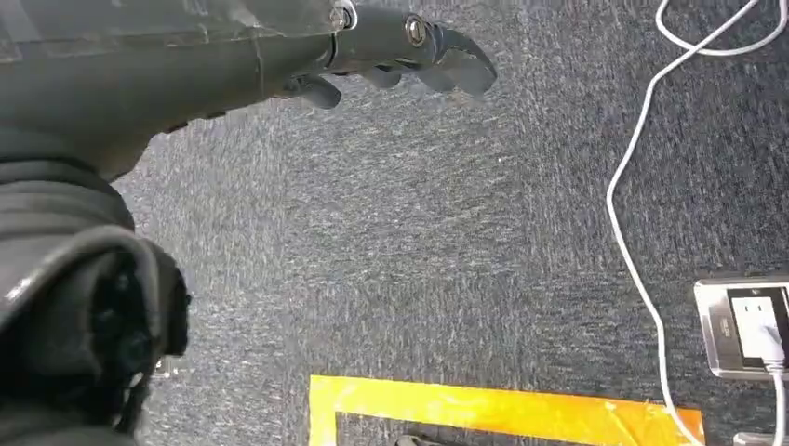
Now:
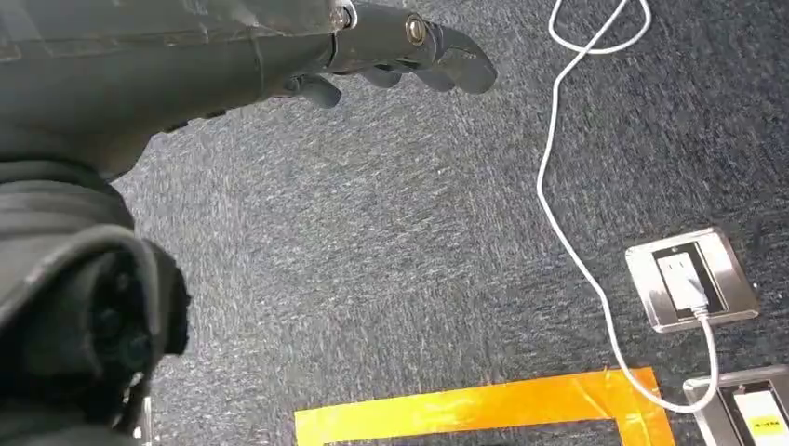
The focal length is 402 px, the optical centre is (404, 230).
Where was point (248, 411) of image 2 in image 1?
[265, 364]
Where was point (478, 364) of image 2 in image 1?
[508, 368]
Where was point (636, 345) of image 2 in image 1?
[688, 384]
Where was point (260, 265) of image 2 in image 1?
[296, 223]
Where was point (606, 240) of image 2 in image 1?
[675, 266]
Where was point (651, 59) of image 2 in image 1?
[776, 69]
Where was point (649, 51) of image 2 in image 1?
[776, 60]
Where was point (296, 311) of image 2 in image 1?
[325, 277]
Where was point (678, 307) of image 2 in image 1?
[746, 354]
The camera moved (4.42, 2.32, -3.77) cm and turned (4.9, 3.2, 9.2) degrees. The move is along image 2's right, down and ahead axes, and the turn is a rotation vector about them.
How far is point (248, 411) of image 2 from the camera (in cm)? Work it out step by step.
Match in image 1: (265, 364)
Lens distortion: small
Corrected for the turn = (265, 364) rotated by (-4.9, -3.2, -9.2) degrees = (262, 430)
Shift in y = 430 - 411 = 19 px
Pixels from centre = 430 - 230 = 200 px
Depth = (focal length * move down - pixels from centre * move ahead) / shift = (402 * 2.32 - 200 * (-3.77)) / 19 = (932.64 - (-754)) / 19 = 1686.64 / 19 = 88.8 cm
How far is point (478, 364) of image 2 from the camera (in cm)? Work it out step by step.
Match in image 1: (508, 368)
Lens distortion: small
Corrected for the turn = (508, 368) rotated by (-4.9, -3.2, -9.2) degrees = (511, 388)
Shift in x = 511 - 478 = 33 px
Pixels from centre = 511 - 404 = 107 px
Depth = (focal length * move right - pixels from centre * move ahead) / shift = (402 * 4.42 - 107 * (-3.77)) / 33 = (1776.84 - (-403.39)) / 33 = 2180.23 / 33 = 66.1 cm
